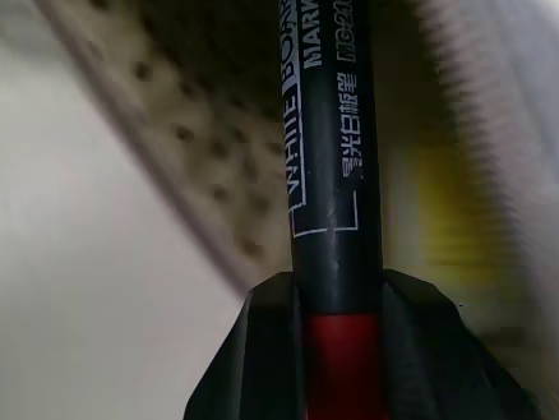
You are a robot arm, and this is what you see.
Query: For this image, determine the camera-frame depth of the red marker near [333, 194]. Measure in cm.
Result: 8.9 centimeters.
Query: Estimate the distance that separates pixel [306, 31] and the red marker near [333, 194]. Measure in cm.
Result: 3.1 centimeters.
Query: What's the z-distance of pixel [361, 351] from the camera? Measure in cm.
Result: 8.4 centimeters.
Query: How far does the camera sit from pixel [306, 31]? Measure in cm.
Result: 9.4 centimeters.
